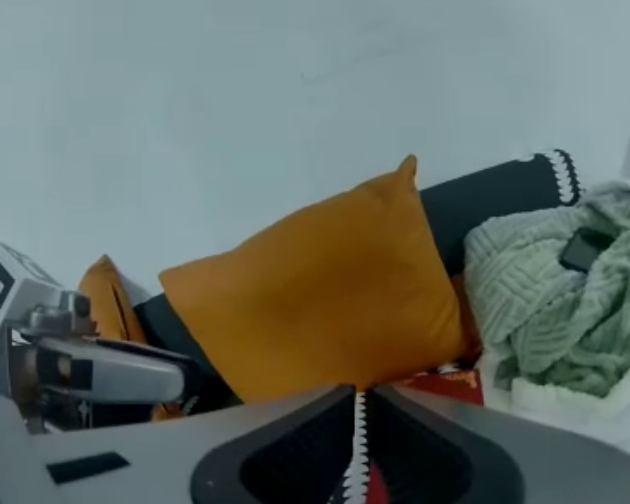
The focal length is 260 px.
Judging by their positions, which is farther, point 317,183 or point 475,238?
point 317,183

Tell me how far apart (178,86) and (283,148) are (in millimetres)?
265

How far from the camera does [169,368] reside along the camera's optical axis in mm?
146

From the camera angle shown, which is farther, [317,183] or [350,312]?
[317,183]

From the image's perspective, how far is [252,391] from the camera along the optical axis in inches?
19.99

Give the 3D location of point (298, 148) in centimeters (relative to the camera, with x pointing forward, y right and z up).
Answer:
(52.4, -3.8, 21.1)

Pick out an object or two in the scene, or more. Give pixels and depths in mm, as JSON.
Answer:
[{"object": "book", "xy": [441, 382], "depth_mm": 360}]

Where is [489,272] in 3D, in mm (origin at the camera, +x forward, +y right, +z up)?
(368, 287, -34)

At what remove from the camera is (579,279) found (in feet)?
0.833

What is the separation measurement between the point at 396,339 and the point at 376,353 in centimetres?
4.4

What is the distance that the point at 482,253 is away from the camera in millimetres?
396

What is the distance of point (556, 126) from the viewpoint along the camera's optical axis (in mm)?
421

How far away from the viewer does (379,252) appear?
0.370 metres

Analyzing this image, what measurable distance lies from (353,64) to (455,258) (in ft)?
1.462

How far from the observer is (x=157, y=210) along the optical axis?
60.7 centimetres

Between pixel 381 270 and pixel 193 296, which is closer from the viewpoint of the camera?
pixel 381 270

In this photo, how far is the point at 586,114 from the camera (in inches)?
15.36

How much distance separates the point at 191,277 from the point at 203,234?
16.2 centimetres
